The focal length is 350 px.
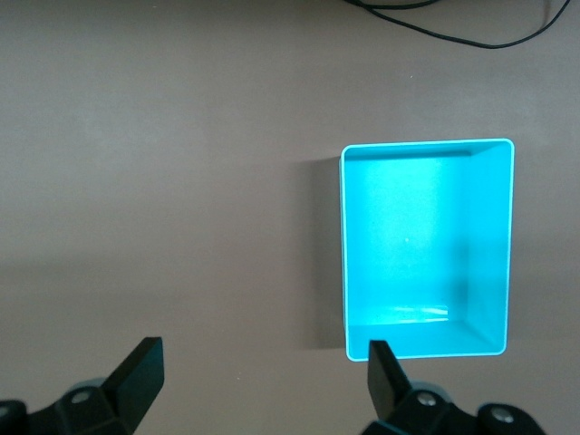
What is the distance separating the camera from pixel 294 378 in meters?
0.638

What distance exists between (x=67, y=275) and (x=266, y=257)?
0.354 metres

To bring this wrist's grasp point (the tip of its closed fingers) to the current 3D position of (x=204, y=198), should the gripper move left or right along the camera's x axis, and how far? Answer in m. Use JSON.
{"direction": "left", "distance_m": 0.138}

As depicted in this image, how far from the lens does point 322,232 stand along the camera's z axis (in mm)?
599

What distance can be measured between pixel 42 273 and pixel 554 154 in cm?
90.1

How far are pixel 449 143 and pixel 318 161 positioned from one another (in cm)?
20.1

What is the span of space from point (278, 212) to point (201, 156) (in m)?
0.159

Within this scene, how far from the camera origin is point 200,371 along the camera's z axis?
637 millimetres

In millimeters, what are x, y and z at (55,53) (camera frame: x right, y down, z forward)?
(-382, -268, 560)

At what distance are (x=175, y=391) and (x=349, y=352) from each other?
1.103ft

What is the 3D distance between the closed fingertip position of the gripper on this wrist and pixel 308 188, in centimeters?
44.1

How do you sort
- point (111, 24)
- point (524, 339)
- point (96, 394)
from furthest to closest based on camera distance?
point (524, 339), point (111, 24), point (96, 394)

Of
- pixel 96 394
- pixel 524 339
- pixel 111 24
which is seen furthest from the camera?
pixel 524 339

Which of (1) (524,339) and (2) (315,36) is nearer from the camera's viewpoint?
(2) (315,36)

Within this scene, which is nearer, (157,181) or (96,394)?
(96,394)

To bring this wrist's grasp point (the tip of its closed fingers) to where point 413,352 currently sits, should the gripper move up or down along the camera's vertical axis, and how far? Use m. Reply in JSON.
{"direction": "down", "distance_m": 0.150}

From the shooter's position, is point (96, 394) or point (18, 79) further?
point (18, 79)

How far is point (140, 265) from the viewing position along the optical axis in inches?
23.99

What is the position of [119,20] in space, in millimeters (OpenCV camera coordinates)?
(-276, -316, 553)

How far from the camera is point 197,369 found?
2.087 ft

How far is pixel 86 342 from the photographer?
0.630m

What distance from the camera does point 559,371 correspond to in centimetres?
63.1

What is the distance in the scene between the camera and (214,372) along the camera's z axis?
0.637 meters

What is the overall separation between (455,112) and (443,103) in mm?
25

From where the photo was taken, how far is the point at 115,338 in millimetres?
629

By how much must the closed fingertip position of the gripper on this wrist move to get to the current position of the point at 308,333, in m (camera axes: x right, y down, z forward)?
(0.040, 0.146, 0.462)

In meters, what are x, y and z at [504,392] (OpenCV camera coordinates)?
(0.390, 0.320, 0.638)
